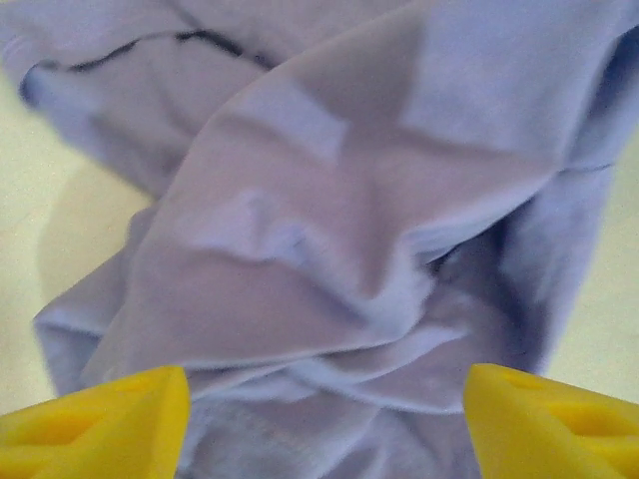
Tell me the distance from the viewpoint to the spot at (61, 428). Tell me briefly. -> Its depth is about 7.2 centimetres.
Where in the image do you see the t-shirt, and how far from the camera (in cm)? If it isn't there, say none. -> (329, 200), 14.7 centimetres
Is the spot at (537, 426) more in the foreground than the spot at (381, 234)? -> yes
